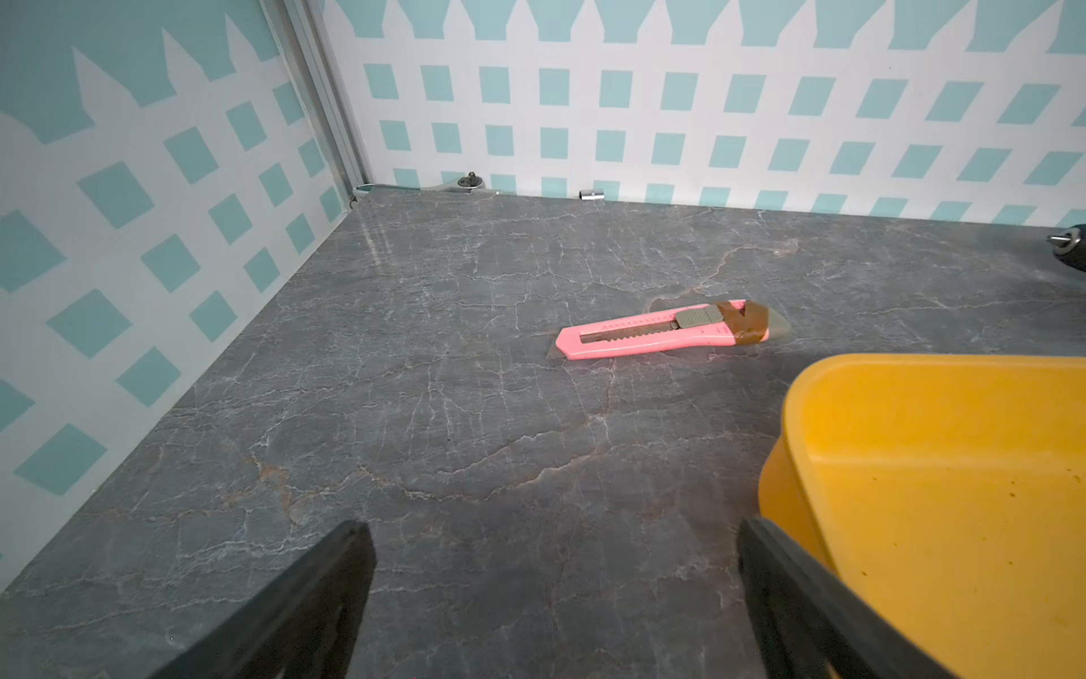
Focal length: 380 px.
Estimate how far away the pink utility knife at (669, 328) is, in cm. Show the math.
Real size ~ 15.6 cm
Edges: (557, 339), (782, 318)
Apparent size = sqrt((782 - 557)**2 + (339 - 318)**2) = 226 px
Depth = focal length * real size / apparent size = 380 * 15.6 / 226 = 26.2 cm
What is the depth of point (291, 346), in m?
0.267
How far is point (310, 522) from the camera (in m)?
0.189
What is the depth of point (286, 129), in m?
0.370
